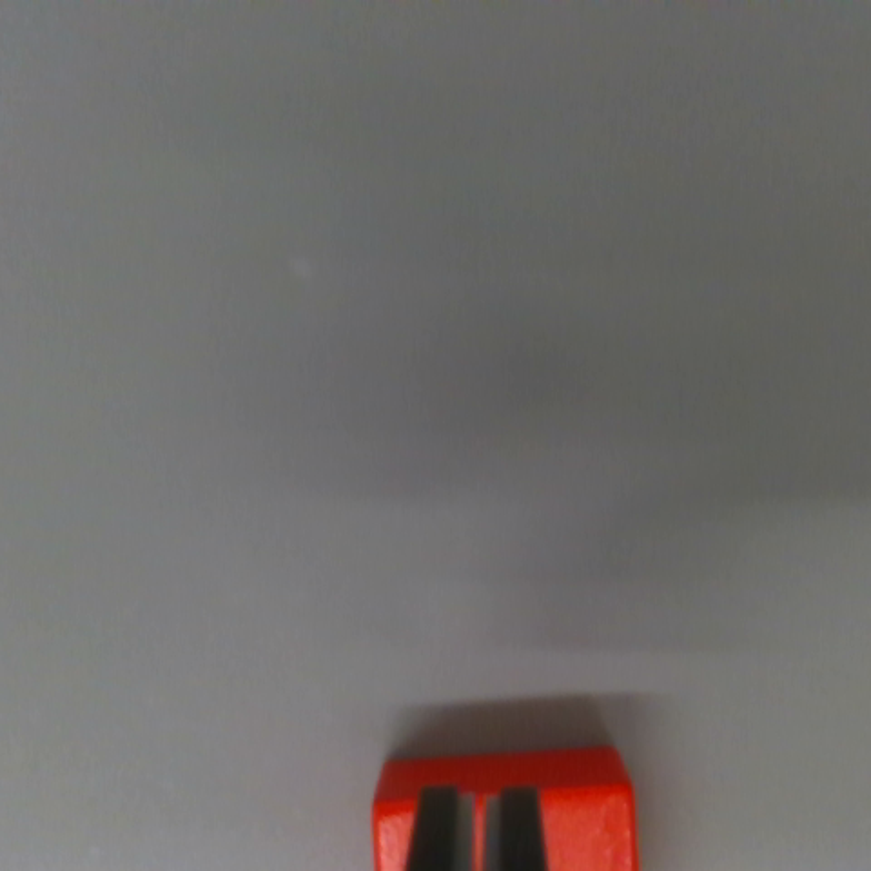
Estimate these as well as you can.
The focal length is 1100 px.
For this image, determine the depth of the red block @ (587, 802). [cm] 19.0 cm.
